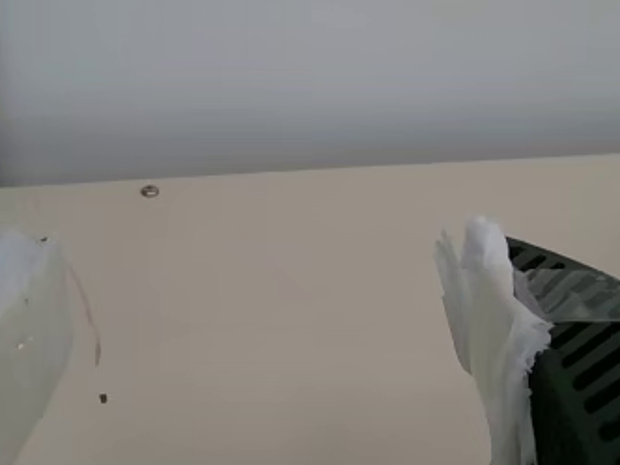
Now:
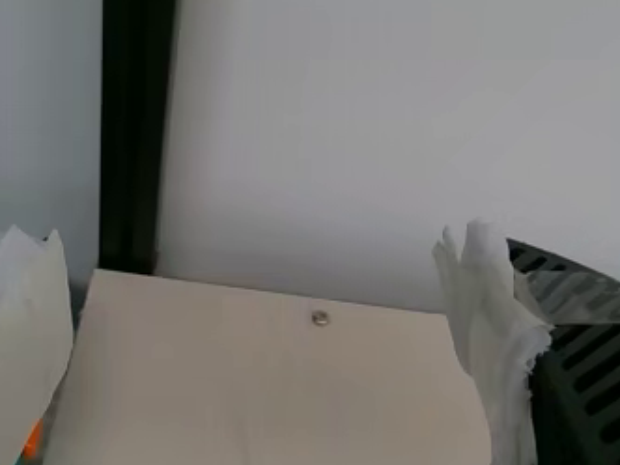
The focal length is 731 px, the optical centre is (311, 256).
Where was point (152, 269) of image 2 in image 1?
out of view
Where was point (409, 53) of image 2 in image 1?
out of view
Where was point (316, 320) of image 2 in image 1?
[146, 193]
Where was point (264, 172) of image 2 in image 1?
[63, 66]
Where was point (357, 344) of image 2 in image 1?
[192, 205]
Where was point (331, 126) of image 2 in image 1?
out of view
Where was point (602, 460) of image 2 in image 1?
on the gripper
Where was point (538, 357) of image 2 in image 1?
on the gripper
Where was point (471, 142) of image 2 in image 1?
out of view
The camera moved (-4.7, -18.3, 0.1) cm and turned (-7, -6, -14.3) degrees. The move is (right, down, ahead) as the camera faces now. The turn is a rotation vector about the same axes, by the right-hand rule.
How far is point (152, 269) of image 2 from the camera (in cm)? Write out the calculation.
In image 1: out of view, so can't triangulate
Depth by eye ~ 56.2 cm
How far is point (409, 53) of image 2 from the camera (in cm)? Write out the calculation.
In image 1: out of view, so can't triangulate
Depth by eye ~ 46.9 cm
